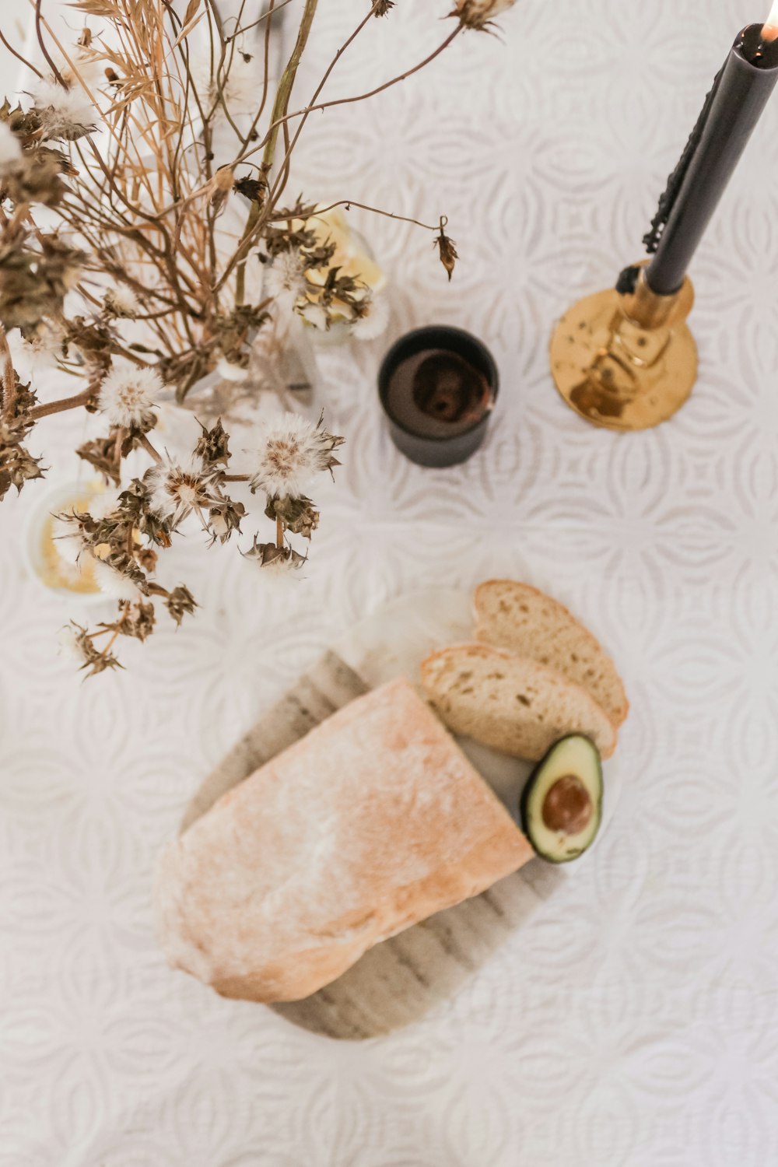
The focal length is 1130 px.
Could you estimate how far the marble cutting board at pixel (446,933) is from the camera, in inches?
31.0 in
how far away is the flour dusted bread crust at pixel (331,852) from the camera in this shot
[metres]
0.733 m
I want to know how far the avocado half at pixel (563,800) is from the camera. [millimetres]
755 mm
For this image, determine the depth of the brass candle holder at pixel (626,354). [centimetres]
78.4 cm
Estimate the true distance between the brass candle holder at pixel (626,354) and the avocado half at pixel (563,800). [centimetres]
30.8 cm
